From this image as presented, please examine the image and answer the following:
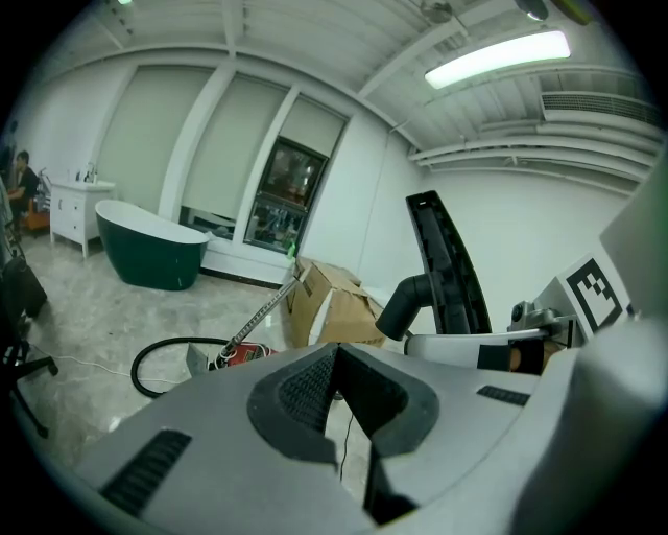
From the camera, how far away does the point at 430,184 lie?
224.0 cm

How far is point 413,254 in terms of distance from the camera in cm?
225.6

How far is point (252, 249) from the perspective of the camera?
1.896 meters

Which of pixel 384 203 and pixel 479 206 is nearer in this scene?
pixel 479 206

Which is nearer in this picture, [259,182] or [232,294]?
[232,294]

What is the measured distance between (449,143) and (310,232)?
247.9cm

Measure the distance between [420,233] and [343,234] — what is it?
6.481 feet

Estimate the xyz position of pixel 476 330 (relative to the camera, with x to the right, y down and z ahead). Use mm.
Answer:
(114, 54, 98)

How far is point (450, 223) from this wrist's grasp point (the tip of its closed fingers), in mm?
171

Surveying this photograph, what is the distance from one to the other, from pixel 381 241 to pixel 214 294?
2.301 meters

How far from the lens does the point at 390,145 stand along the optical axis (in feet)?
6.443

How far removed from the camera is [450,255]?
0.497 ft

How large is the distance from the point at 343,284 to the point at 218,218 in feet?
7.017

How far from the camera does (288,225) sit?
2101 mm

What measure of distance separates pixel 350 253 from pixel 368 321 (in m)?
1.221

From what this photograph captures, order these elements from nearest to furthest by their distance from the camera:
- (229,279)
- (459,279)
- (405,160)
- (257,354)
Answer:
(459,279) < (257,354) < (229,279) < (405,160)

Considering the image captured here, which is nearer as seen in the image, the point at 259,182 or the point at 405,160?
the point at 259,182

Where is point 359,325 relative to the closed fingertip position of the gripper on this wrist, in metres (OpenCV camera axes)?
(0.162, 0.407, 1.038)

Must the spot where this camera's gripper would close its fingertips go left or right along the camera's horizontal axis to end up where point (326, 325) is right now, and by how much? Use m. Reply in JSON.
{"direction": "left", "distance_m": 0.082}

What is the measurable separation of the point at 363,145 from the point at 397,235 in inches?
56.88

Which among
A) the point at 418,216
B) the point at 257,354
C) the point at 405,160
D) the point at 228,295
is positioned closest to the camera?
the point at 418,216

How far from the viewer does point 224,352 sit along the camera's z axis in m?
0.491

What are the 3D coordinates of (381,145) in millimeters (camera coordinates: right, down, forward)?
(639, -1725, 1914)

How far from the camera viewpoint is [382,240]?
2.386 metres

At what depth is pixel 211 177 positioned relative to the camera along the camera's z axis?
1412mm

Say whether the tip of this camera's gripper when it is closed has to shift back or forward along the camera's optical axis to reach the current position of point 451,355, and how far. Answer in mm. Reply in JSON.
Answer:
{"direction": "back", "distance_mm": 24}

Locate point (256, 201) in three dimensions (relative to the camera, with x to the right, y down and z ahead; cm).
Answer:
(-104.2, -82.4, 181.8)
